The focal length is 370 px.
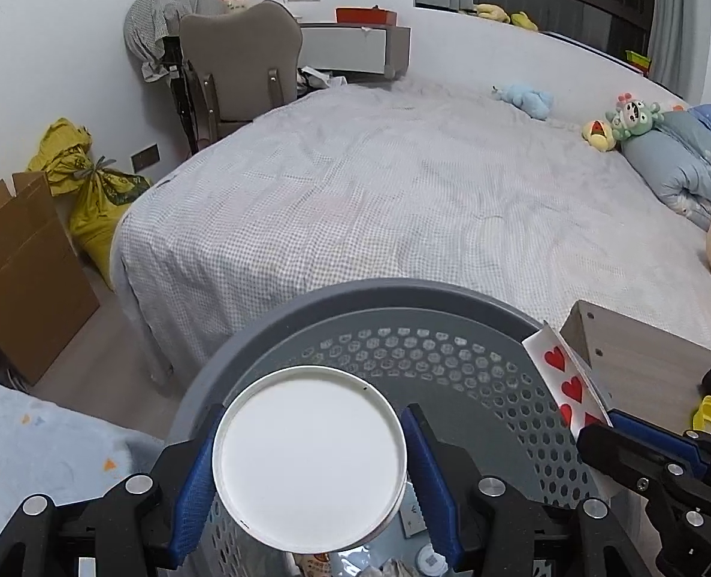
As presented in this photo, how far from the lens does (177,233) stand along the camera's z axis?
515 mm

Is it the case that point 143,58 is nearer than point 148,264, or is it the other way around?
point 148,264

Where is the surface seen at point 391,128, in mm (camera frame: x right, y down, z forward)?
(100, -415, 893)

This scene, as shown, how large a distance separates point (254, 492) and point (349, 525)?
26 mm

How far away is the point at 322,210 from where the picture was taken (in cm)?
55.6

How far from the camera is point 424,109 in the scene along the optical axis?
3.609 ft

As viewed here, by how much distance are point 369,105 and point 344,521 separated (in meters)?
1.176

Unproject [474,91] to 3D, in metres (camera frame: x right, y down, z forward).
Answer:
(0.557, -0.905, 1.454)

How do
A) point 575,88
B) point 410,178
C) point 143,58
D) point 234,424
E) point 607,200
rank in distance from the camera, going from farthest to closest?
point 575,88
point 143,58
point 607,200
point 410,178
point 234,424

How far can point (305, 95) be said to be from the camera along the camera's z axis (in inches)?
47.77

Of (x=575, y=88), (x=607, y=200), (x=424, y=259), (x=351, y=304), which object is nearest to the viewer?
(x=351, y=304)

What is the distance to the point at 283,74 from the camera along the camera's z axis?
1136mm

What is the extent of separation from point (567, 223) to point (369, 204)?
38.3cm

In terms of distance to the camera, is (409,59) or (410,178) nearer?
(410,178)

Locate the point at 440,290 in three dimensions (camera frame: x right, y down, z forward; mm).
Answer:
(59, 1, 249)

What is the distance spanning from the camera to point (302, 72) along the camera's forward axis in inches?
50.00

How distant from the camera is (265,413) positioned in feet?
0.314

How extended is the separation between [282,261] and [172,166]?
1524mm

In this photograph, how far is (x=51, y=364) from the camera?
34.38 inches

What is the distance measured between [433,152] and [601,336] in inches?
24.43

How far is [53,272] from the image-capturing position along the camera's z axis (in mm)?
835

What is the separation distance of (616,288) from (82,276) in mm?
1390
